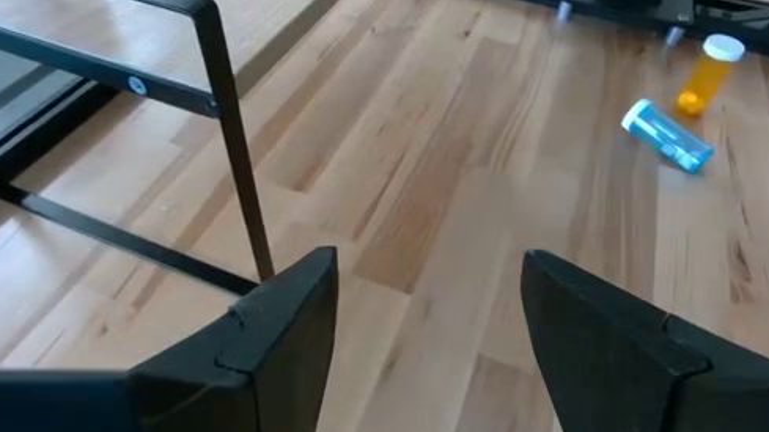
1. If the gripper and the blue-capped bottle seen at 647,123 were listed in the camera's left-to-right order, would the blue-capped bottle seen at 647,123 come last?
a. yes b. no
a.
2. Judging by the camera image, is 'the gripper is not to the right of the blue-capped bottle seen at 647,123' true or false?
a. false b. true
b.
3. Using top-left origin pixel coordinates, which of the blue-capped bottle seen at 647,123 or the small yellow bottle seen at 724,47 has the minimum vertical coordinate?
a. the small yellow bottle b. the blue-capped bottle
a.
